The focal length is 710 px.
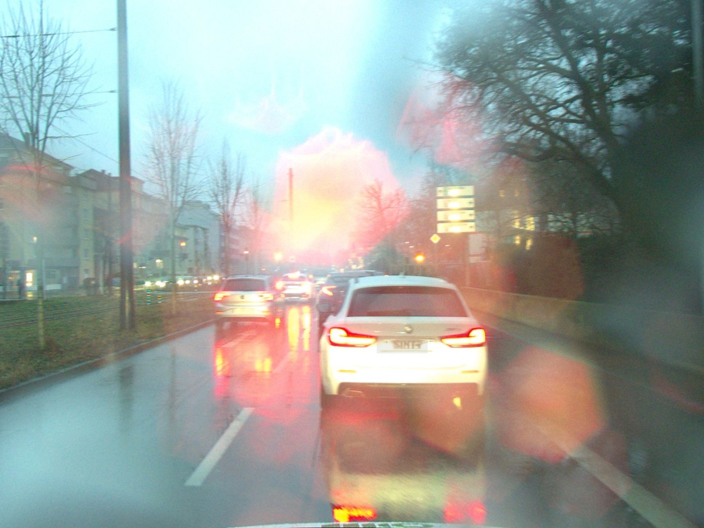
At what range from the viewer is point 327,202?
7.11m

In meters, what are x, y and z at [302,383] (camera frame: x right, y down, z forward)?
(-0.50, 1.15, 7.16)

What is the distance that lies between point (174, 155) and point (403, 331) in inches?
705

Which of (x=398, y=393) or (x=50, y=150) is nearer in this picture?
(x=398, y=393)

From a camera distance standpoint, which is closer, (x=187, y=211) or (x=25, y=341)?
(x=25, y=341)

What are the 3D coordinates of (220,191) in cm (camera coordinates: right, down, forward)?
(-624, -327, 3362)

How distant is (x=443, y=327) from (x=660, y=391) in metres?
3.61

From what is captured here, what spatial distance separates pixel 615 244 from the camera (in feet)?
57.9

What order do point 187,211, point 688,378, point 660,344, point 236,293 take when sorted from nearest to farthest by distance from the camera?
point 688,378, point 660,344, point 236,293, point 187,211

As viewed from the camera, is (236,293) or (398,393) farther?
(236,293)

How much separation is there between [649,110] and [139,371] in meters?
10.2

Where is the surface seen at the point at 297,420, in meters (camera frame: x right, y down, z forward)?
(-0.53, 1.47, 6.97)

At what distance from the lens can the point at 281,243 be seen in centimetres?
6012

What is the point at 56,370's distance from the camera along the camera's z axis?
1029cm

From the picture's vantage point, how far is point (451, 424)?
23.1 ft

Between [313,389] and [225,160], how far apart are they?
89.6 ft

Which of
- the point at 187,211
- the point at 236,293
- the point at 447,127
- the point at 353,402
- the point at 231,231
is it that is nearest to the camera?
the point at 353,402

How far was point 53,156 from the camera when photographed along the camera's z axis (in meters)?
13.3

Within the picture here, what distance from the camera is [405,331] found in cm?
713

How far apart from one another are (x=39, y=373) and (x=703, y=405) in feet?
28.1

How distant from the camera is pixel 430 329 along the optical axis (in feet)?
23.5

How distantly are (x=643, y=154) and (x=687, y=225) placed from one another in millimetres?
2188

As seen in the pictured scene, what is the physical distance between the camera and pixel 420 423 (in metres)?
7.06
